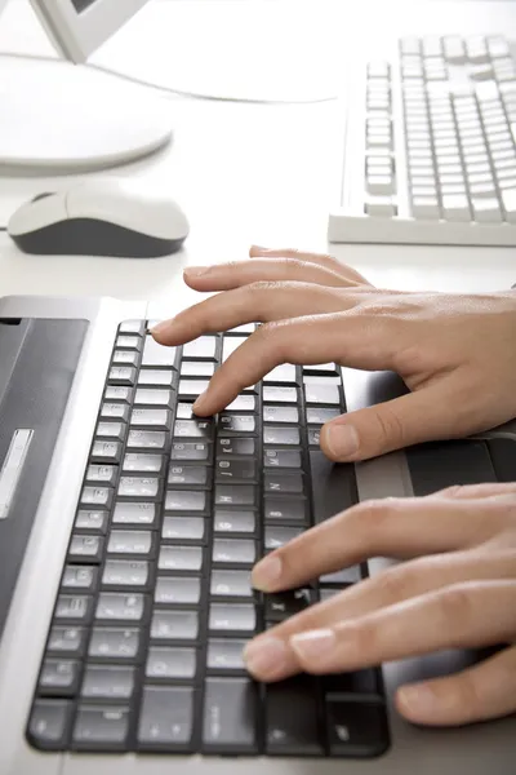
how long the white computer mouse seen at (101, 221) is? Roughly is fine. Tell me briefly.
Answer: Maybe 12cm.
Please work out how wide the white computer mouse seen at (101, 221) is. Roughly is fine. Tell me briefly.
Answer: 5cm or so.
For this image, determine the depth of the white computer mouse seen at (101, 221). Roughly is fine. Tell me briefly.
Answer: About 91cm.
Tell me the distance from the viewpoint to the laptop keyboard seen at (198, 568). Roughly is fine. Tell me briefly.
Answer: The camera is 66cm from the laptop keyboard seen at (198, 568).
